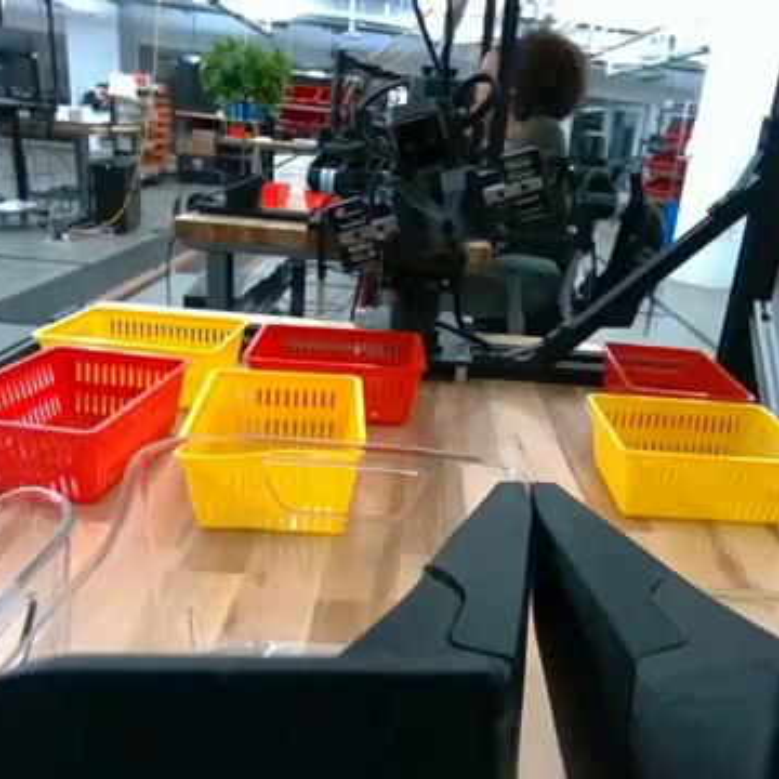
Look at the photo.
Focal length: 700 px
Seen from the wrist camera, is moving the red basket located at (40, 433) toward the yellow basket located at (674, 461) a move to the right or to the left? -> right
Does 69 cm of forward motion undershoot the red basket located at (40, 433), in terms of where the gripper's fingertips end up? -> no
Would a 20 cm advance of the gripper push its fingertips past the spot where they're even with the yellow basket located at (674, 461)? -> no
